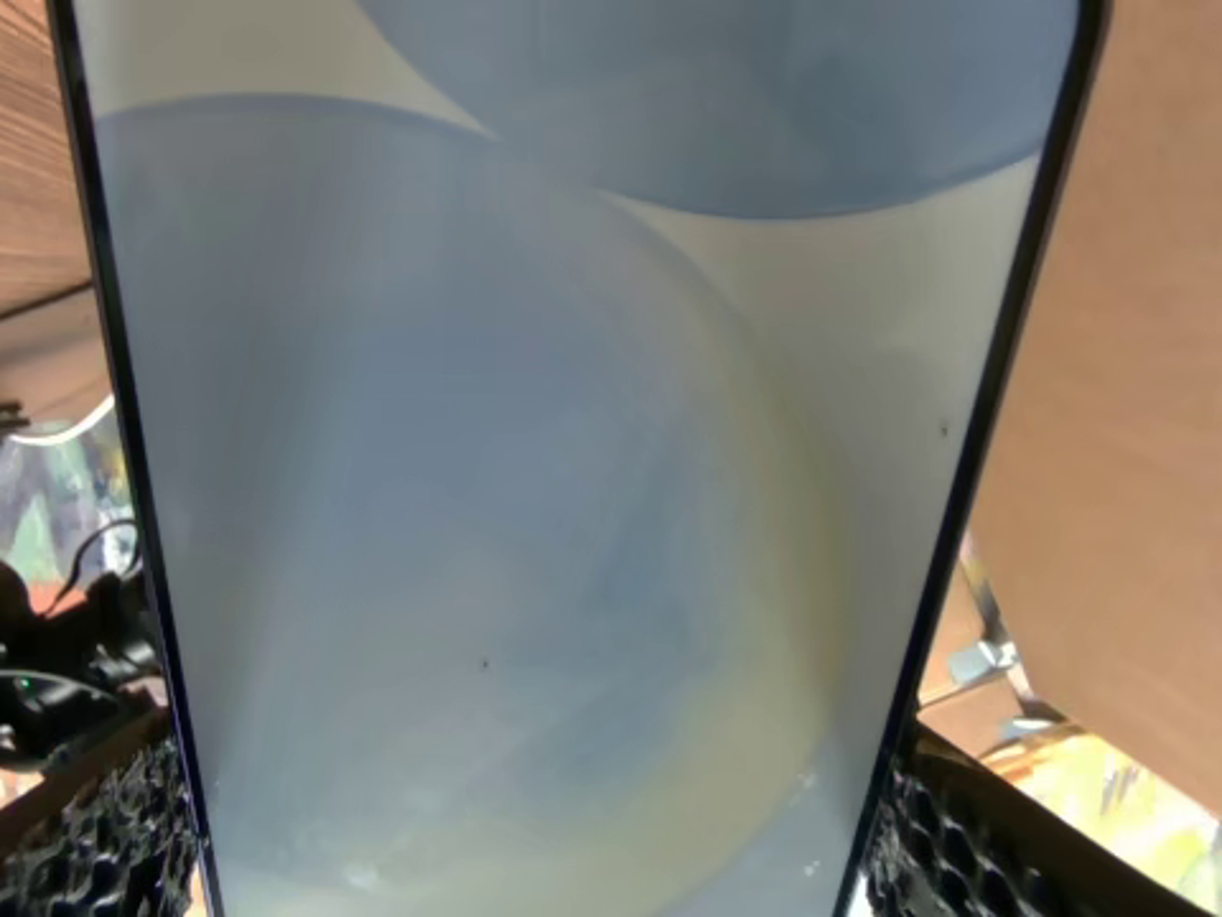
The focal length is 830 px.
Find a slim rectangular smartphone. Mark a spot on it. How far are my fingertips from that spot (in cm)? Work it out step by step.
Where the fingertips would meet: pixel (539, 752), depth ≈ 9.5 cm
Slim rectangular smartphone: pixel (563, 263), depth ≈ 6.9 cm
Ahead = object depth − fingertip depth = 6.9 − 9.5 = -2.6 cm
Right of the fingertips ≈ 0.2 cm
Down from the fingertips ≈ -5.0 cm
Distance = √(ahead² + right² + down²) = √((-2.6)² + 0.2² + (-5.0)²) = 5.6 cm
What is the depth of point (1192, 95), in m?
0.41
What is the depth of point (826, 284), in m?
0.07
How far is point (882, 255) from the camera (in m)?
0.07
